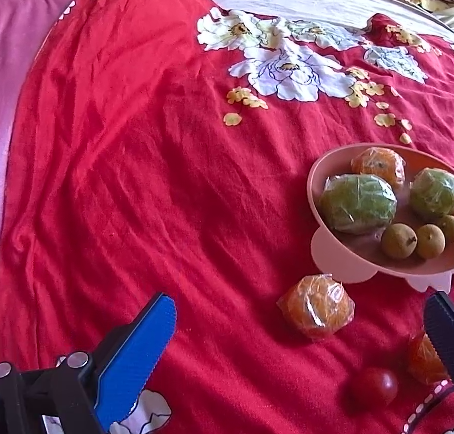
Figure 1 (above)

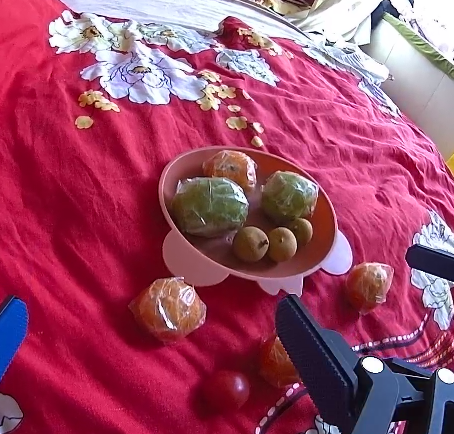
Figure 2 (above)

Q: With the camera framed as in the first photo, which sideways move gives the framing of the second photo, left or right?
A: Right.
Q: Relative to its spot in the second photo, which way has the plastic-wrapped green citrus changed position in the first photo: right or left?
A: Right.
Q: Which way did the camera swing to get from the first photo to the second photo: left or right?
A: Right.
